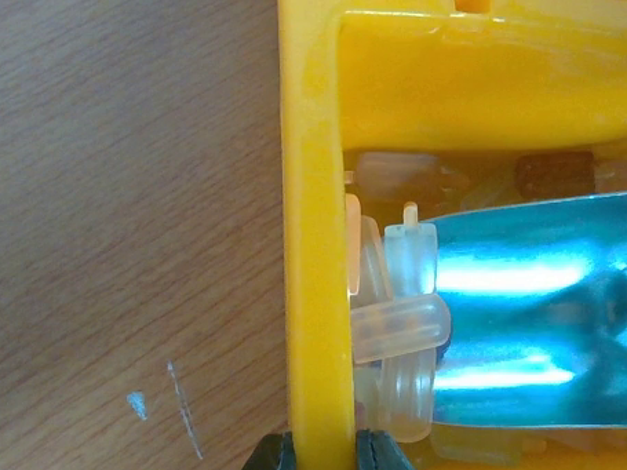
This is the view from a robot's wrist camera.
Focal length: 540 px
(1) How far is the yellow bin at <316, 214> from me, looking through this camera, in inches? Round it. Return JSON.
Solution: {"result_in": 4}
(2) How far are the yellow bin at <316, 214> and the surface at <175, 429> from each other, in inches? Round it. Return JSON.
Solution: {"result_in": 4}
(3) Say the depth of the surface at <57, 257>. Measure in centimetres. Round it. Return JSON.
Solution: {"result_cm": 15}
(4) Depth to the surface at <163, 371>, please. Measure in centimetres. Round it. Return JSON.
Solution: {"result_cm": 15}
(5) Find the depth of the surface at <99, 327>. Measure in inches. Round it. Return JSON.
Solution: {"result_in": 6}
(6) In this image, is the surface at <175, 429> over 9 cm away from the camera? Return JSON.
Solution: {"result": true}
